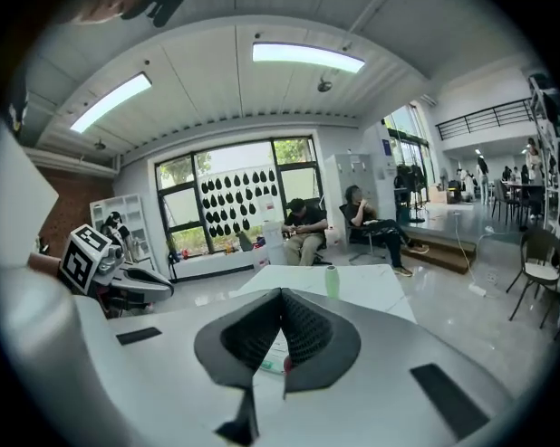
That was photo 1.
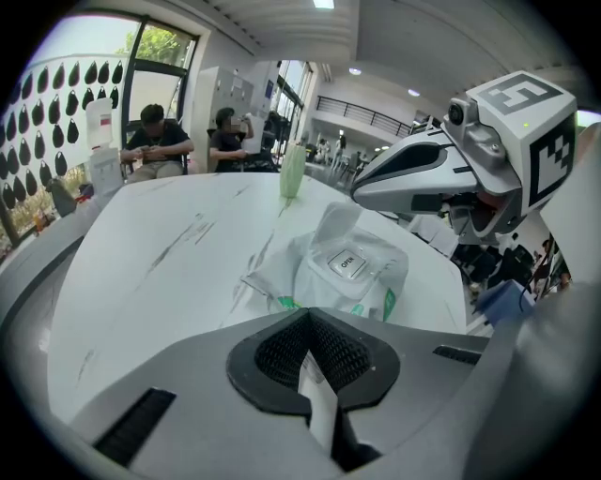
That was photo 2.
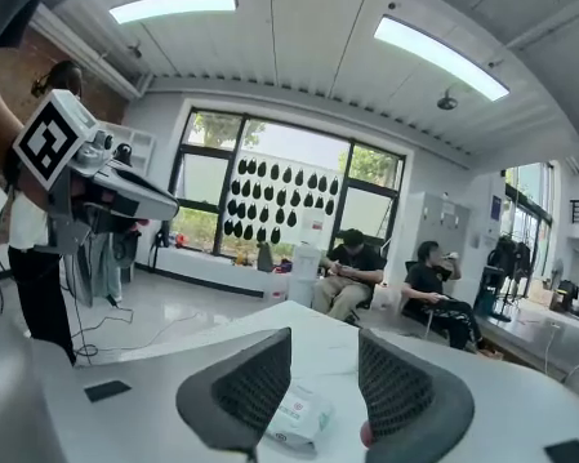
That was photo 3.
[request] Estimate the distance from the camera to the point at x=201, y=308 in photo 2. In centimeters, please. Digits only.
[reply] 10
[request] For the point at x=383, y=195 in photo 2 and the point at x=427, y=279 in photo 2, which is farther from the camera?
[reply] point at x=427, y=279 in photo 2
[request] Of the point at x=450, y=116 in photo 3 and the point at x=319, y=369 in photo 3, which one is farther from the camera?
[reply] point at x=450, y=116 in photo 3
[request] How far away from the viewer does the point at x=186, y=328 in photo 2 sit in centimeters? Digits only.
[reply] 8
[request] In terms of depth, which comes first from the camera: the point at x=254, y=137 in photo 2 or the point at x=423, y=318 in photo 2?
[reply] point at x=423, y=318 in photo 2
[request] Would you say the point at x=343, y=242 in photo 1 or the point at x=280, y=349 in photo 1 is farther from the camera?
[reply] point at x=343, y=242 in photo 1
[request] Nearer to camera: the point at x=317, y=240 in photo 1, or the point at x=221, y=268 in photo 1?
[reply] point at x=317, y=240 in photo 1
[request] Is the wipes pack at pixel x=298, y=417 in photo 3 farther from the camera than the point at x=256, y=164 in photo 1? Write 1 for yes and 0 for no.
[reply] 0
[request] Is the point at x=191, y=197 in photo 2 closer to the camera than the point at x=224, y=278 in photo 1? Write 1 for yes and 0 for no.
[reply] 1
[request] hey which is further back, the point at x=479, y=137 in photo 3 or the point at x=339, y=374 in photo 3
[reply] point at x=479, y=137 in photo 3
